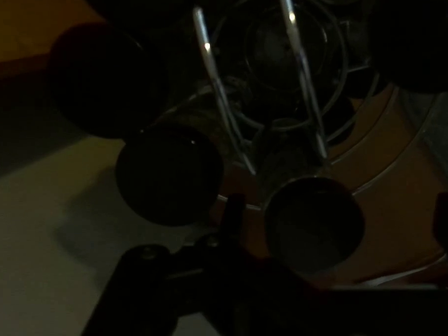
[request] How about the dark round lid at [169, 164], does it exceed 1.2 in across?
[reply] yes
[request] What's the depth of the dark round lid at [169, 164] in this frame? Roughly is fine.
[reply] Looking through the camera, the dark round lid at [169, 164] is about 6 in away.
